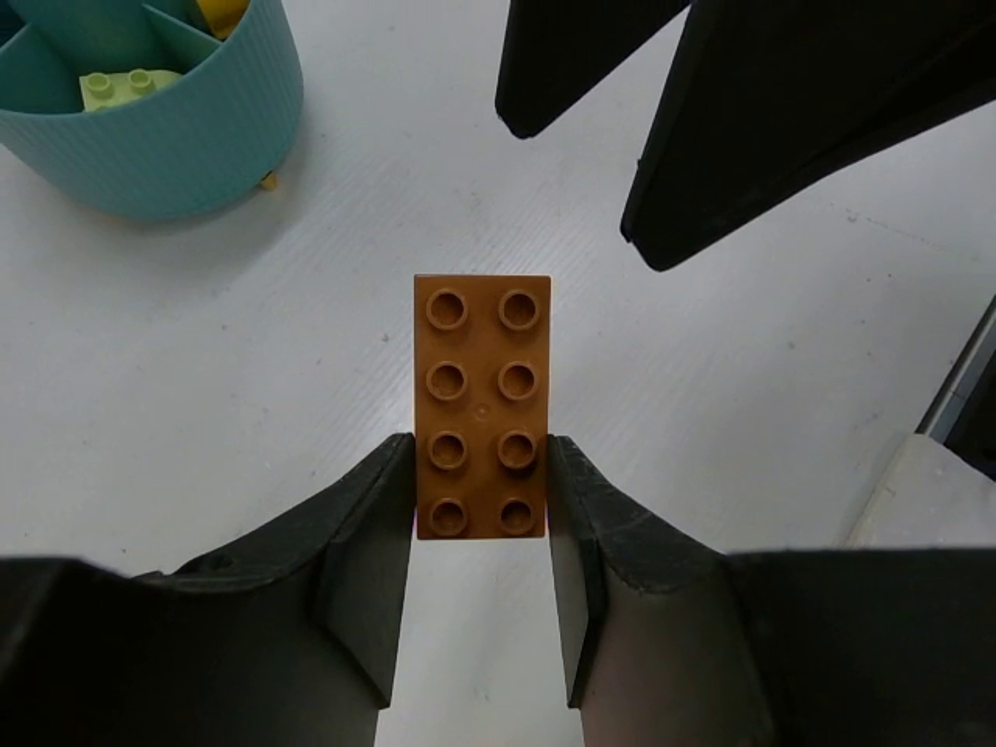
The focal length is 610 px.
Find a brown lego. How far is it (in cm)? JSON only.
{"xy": [483, 326], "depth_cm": 14.1}
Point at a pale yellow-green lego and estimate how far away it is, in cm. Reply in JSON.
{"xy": [105, 89], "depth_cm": 25.2}
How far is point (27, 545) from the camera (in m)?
0.28
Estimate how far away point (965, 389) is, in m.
0.31
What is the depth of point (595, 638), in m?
0.06
